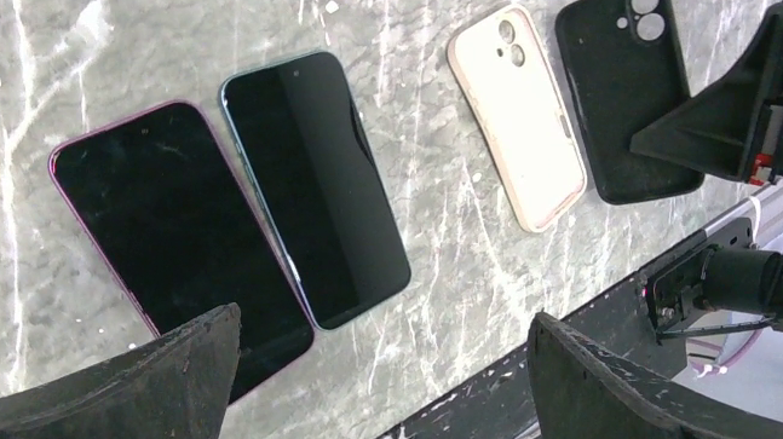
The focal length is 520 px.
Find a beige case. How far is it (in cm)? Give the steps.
Pixel: (516, 116)
Edge pixels: (481, 20), (564, 211)
Span in pixels = √((564 - 481)² + (211 - 20)²) = 208 px
Physical span ≈ 15.6 cm
Distance = focal length · physical span / span in pixels = 520 · 15.6 / 208 = 39.0 cm
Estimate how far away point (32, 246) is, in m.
0.22
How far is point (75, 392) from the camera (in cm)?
8.5
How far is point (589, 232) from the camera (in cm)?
43.6
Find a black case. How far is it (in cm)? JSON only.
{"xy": [626, 87], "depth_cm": 36.9}
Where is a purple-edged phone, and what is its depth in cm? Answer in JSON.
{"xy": [177, 237], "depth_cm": 24.9}
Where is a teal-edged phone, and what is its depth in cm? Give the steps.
Pixel: (316, 190)
Edge pixels: (274, 66), (363, 311)
Span in pixels = √((363 - 274)² + (311 - 66)²) = 261 px
Physical span ≈ 14.4 cm
Distance = focal length · physical span / span in pixels = 520 · 14.4 / 261 = 28.7 cm
